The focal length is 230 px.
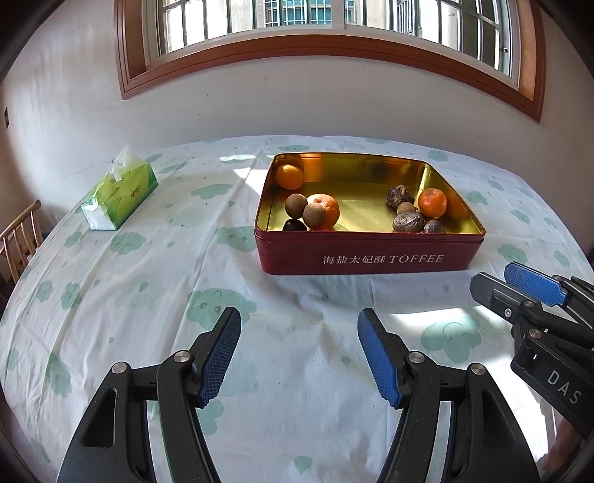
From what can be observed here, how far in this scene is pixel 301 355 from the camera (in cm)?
15.8

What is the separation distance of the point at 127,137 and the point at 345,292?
971mm

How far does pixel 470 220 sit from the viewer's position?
206 mm

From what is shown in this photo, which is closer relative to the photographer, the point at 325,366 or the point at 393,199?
the point at 325,366

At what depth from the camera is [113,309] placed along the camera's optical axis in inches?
7.11

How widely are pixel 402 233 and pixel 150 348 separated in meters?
0.238

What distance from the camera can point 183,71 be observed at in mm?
474

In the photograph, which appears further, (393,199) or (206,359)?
(393,199)

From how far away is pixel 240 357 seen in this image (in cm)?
15.7

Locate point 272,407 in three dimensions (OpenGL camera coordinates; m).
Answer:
(-0.018, -0.107, -0.130)

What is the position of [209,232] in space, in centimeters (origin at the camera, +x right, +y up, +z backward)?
(-10.7, 2.2, -26.0)

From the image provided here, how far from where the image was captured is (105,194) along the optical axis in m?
0.258

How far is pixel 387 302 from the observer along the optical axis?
18.8 cm

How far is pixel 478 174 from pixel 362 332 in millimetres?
542

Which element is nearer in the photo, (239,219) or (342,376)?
(342,376)

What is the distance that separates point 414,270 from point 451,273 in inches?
1.91

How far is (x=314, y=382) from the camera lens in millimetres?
143

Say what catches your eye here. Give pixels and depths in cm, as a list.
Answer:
- tablecloth (123,297): 19.3 cm
